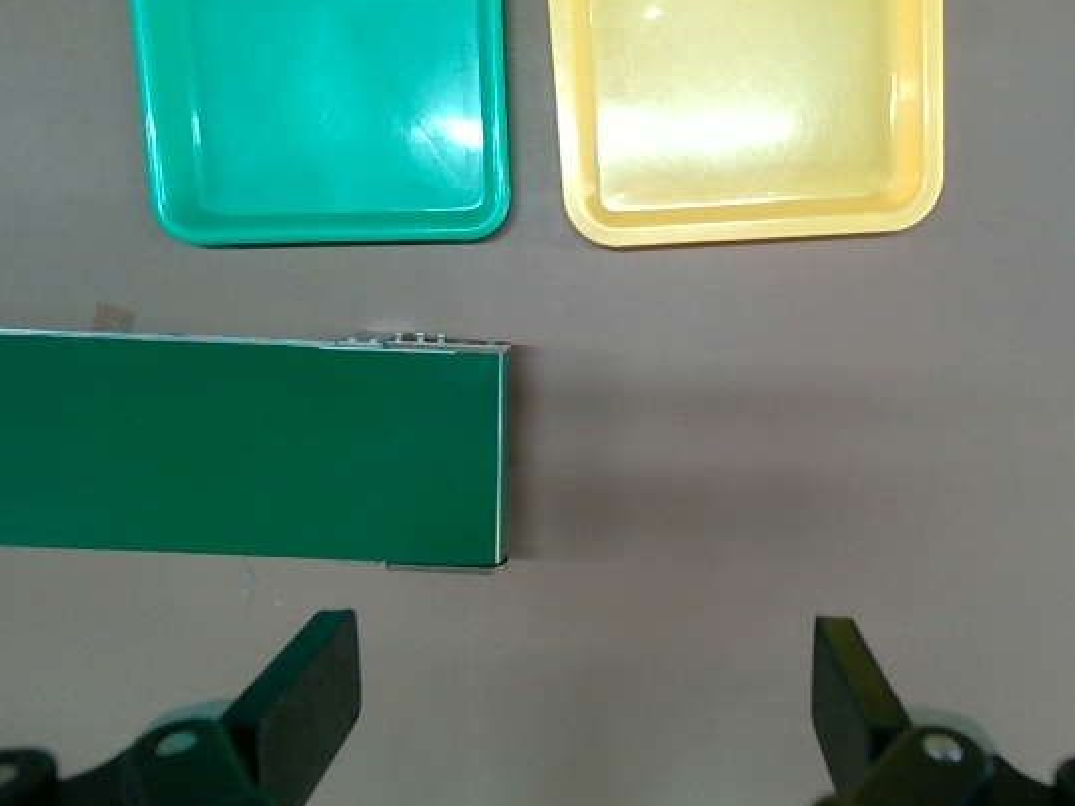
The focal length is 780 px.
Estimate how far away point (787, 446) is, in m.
0.590
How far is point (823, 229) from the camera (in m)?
0.545
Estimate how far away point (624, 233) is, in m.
0.545
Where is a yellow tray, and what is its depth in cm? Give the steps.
Position in the image: (749, 13)
Edge pixels: (554, 57), (941, 57)
Span in the image = 941 − 554 = 387 px
Actual span ≈ 26.6 cm
Distance = focal length × actual span ÷ span in the image = 780 × 26.6 ÷ 387 = 53.6 cm
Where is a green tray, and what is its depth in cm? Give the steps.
Position in the image: (315, 7)
Edge pixels: (139, 57), (502, 49)
Span in the image = √((502 − 139)² + (57 − 49)²) = 363 px
Actual span ≈ 25.0 cm
Distance = focal length × actual span ÷ span in the image = 780 × 25.0 ÷ 363 = 53.7 cm
